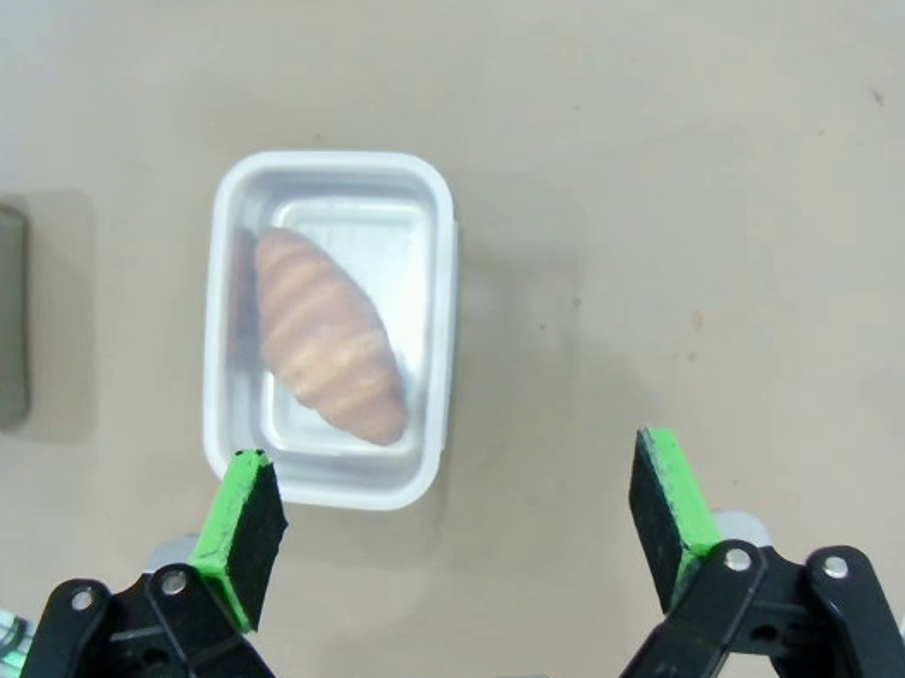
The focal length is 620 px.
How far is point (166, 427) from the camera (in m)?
0.395
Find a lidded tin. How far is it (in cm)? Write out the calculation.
Location: (332, 326)
Edges: (320, 502), (339, 154)
Apparent span = √((339 - 320)² + (502 - 154)²) = 349 px
True span ≈ 20.8 cm
Distance from the camera = focal length × true span / apparent span = 620 × 20.8 / 349 = 37.0 cm
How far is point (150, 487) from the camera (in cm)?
39.7
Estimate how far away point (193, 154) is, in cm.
39.2
